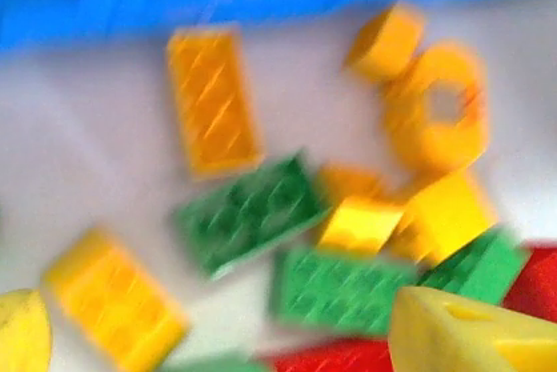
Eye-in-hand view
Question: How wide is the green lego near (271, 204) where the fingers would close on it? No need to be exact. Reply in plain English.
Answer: The green lego near (271, 204): about 3 cm.

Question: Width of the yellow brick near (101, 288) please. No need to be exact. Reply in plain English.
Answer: I'd put it at 3 cm.

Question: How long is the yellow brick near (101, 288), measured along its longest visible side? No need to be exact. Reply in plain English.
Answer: It measures roughly 6 cm.

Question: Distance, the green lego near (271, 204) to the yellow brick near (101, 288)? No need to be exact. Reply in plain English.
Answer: About 8 cm apart.

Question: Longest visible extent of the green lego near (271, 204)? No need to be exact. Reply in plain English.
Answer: Approximately 6 cm.

